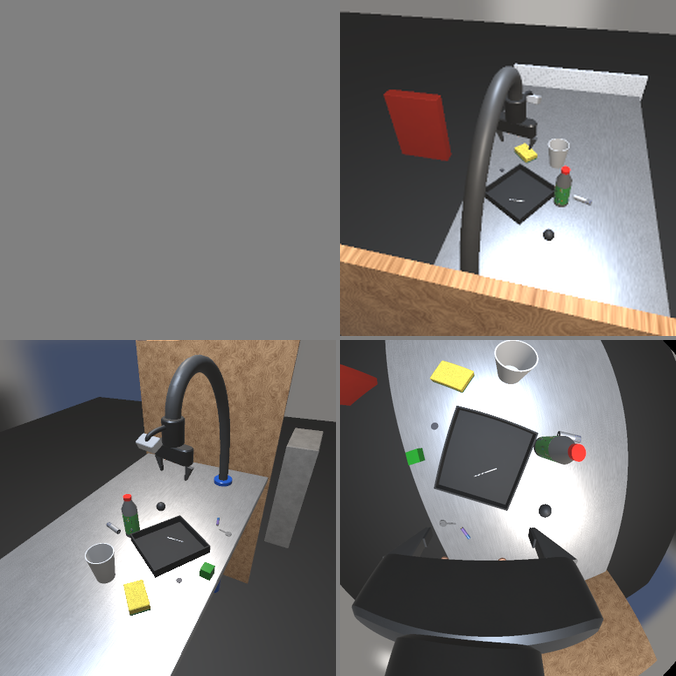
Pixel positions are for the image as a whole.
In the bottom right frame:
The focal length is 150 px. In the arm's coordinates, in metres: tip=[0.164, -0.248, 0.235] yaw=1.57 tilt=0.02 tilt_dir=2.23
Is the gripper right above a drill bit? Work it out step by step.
Drill bit: at (485, 471)
Where the gripper would land: (484, 472)
Gap right in the image ≈ 0.004 m
Gap up in the image ≈ 0.004 m
Image right, in the arm's axes = (cos(yaw), sin(yaw)) = (cos(1.57), sin(1.57)) = (0.001, 1.000)
Image up, in the arm's axes = (-sin(yaw), cos(yaw)) = (-1.000, 0.001)
Move = gap right × image right + gap up × image up = 0.004 × (0.001, 1.000) + 0.004 × (-1.000, 0.001) = (-0.004, 0.004) m
Target = tip + move = (0.164, -0.248) + (-0.004, 0.004) = (0.160, -0.244) m
Length of the move = √((-0.004)² + 0.004²) = 0.006 m
Lined up (within 0.02 m)? 0.006 < 0.02, so yes
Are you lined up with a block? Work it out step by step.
Block: at (415, 456)
Where the gripper would land: (484, 472)
Gap right in the image ≈ -0.173 m
Gap up in the image ≈ 0.060 m
Image right, in the arm's axes = (cos(yaw), sin(yaw)) = (cos(1.57), sin(1.57)) = (0.001, 1.000)
Image up, in the arm's axes = (-sin(yaw), cos(yaw)) = (-1.000, 0.001)
Move = gap right × image right + gap up × image up = -0.173 × (0.001, 1.000) + 0.060 × (-1.000, 0.001) = (-0.060, -0.173) m
Target = tip + move = (0.164, -0.248) + (-0.060, -0.173) = (0.104, -0.421) m
Length of the move = √((-0.060)² + (-0.173)²) = 0.183 m
Lined up (within 0.02 m)? 0.183 ≥ 0.02, so no
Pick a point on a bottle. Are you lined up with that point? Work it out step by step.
Bottle: at (559, 449)
Where the gripper would land: (484, 472)
Gap right in the image ≈ 0.137 m
Gap up in the image ≈ 0.074 m
Image right, in the arm's axes = (cos(yaw), sin(yaw)) = (cos(1.57), sin(1.57)) = (0.001, 1.000)
Image up, in the arm's axes = (-sin(yaw), cos(yaw)) = (-1.000, 0.001)
Move = gap right × image right + gap up × image up = 0.137 × (0.001, 1.000) + 0.074 × (-1.000, 0.001) = (-0.074, 0.137) m
Target = tip + move = (0.164, -0.248) + (-0.074, 0.137) = (0.090, -0.111) m
Length of the move = √((-0.074)² + 0.137²) = 0.156 m
Lined up (within 0.02 m)? 0.156 ≥ 0.02, so no
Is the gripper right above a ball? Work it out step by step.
Ball: at (545, 511)
Where the gripper would land: (484, 472)
Gap right in the image ≈ 0.166 m
Gap up in the image ≈ -0.097 m
Image right, in the arm's axes = (cos(yaw), sin(yaw)) = (cos(1.57), sin(1.57)) = (0.001, 1.000)
Image up, in the arm's axes = (-sin(yaw), cos(yaw)) = (-1.000, 0.001)
Move = gap right × image right + gap up × image up = 0.166 × (0.001, 1.000) + (-0.097) × (-1.000, 0.001) = (0.097, 0.166) m
Target = tip + move = (0.164, -0.248) + (0.097, 0.166) = (0.261, -0.082) m
Length of the move = √(0.097² + 0.166²) = 0.192 m
Lined up (within 0.02 m)? 0.192 ≥ 0.02, so no
